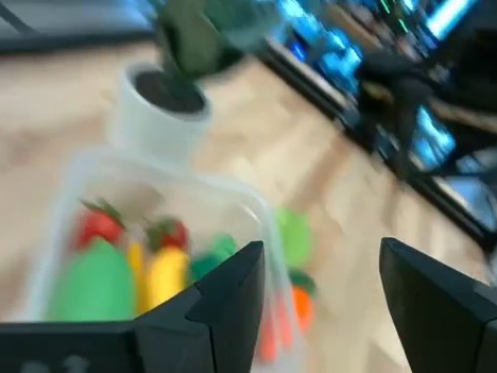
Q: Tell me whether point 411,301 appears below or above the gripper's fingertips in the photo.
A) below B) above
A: A)
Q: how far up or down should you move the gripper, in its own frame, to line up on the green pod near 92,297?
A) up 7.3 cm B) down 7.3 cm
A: B)
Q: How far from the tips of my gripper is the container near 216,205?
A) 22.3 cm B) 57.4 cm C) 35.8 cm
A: A)
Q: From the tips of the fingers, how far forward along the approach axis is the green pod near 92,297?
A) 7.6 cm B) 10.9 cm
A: A)
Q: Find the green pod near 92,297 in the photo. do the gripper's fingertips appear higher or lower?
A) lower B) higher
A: B)
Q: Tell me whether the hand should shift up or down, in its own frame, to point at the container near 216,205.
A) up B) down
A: B)
